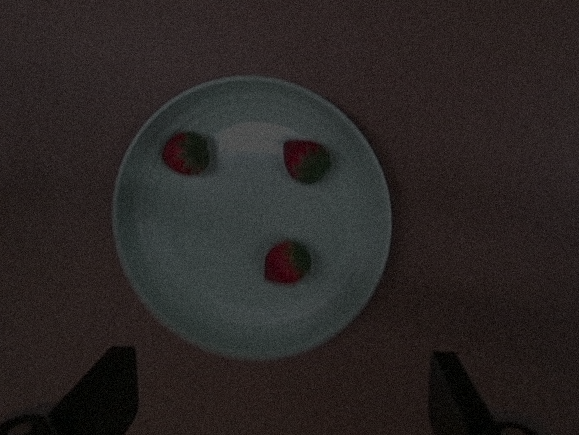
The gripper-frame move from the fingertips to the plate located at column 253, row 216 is thirty-six millimetres left, twenty-five millimetres up and two hundred nine millimetres forward.
